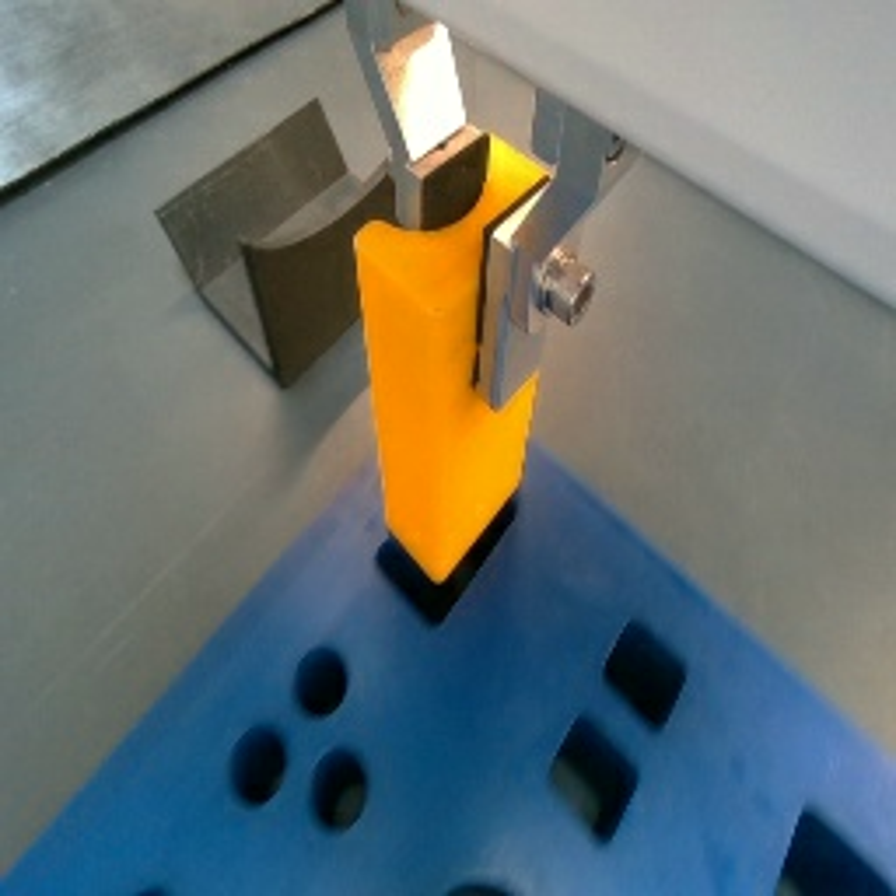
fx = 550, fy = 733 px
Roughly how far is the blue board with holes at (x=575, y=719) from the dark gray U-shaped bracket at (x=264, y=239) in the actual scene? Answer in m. About 0.275 m
